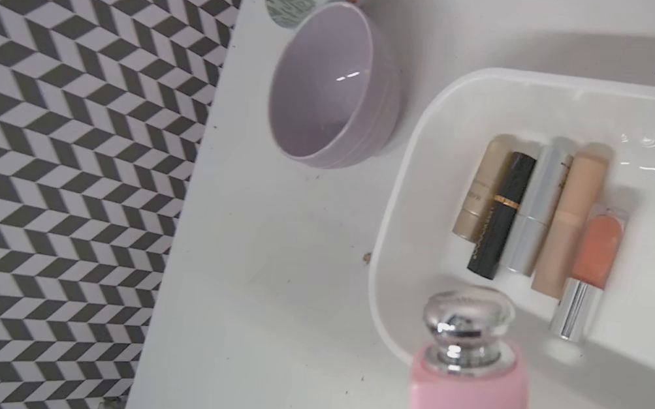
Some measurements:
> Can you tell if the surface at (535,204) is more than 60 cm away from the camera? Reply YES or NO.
NO
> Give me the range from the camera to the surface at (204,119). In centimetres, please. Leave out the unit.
65.7
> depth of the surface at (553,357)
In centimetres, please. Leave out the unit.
23.2
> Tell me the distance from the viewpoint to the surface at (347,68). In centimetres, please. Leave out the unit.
39.4
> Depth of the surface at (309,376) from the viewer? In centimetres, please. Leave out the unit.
38.0
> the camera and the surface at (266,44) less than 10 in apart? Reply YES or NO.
NO
